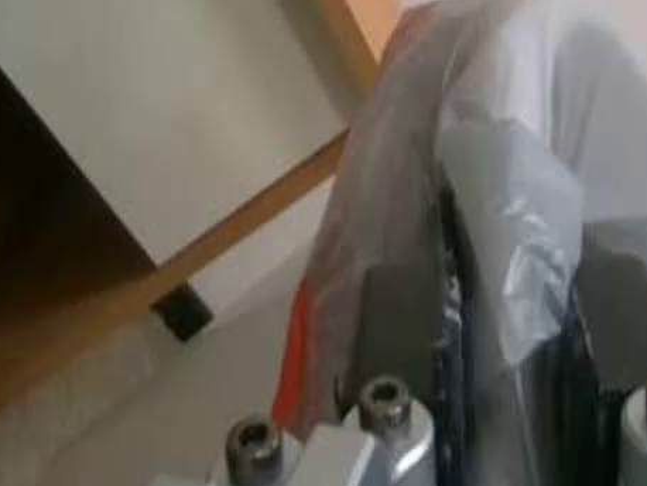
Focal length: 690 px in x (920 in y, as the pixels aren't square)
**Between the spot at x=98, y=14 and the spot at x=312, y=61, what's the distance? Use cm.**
10.3 centimetres

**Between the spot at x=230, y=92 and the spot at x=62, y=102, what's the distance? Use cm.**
8.3 centimetres

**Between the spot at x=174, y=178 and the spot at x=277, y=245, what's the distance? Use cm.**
42.5 centimetres

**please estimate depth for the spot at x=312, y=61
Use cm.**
35.6 centimetres

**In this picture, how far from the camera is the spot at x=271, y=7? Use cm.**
34.5 centimetres

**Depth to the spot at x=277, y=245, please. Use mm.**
815 millimetres

